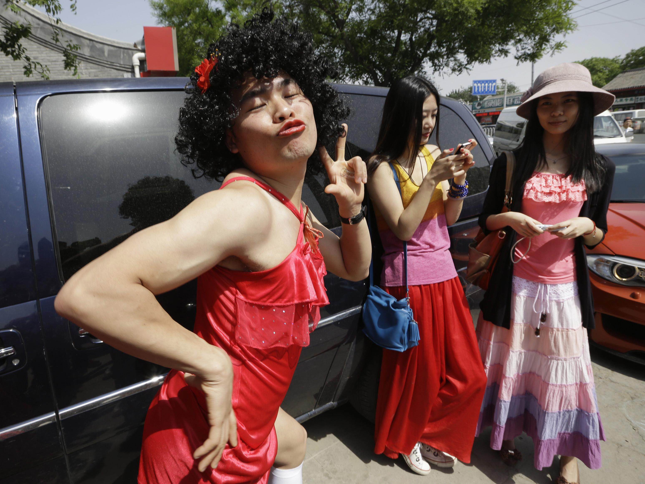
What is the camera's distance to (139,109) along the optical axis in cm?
157

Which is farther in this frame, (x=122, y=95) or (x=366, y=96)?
(x=366, y=96)

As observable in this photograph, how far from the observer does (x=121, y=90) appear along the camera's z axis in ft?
5.10

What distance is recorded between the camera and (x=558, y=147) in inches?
81.6

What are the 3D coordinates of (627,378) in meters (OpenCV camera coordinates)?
(2.18, 0.97, 3.11)

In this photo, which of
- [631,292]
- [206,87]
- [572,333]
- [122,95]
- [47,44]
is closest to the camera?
[206,87]

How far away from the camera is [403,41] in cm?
1359

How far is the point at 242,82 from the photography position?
3.95ft

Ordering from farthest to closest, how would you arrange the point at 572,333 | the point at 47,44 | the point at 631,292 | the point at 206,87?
1. the point at 47,44
2. the point at 631,292
3. the point at 572,333
4. the point at 206,87

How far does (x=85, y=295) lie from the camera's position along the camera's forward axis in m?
0.83

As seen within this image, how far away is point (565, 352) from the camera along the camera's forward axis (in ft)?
6.67

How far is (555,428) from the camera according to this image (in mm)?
2095

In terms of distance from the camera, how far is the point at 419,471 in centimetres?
222

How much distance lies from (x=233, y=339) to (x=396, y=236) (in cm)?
111

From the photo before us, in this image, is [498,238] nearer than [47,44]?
Yes

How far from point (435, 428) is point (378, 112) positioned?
165 centimetres

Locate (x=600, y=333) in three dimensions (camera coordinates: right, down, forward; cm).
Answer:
(206, 68, 322)

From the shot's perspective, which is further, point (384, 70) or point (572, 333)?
point (384, 70)

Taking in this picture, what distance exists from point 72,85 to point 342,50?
13887 millimetres

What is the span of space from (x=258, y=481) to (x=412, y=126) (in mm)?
1544

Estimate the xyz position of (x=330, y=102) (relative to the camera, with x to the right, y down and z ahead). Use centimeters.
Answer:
(3, -48, 150)

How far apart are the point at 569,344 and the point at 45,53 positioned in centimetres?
1598

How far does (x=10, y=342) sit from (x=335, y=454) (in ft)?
5.64
